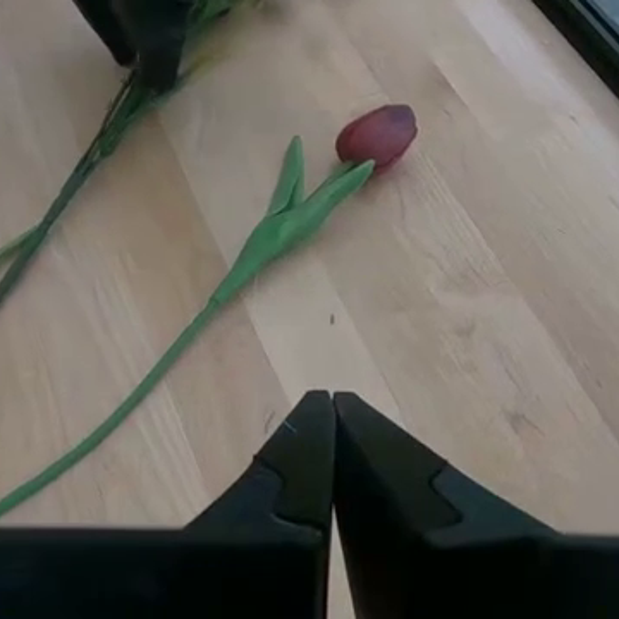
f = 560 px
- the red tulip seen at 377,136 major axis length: 4.5 cm
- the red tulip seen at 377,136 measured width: 3.0 cm
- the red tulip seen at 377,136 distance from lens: 29.3 cm
